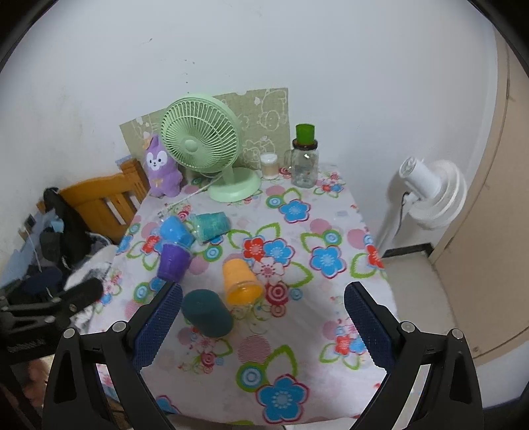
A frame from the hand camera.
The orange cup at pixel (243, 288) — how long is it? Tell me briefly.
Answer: Approximately 90 millimetres.
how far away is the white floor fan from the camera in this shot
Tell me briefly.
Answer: 530 millimetres or so.
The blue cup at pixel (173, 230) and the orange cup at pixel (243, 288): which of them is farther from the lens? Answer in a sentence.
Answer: My answer is the blue cup.
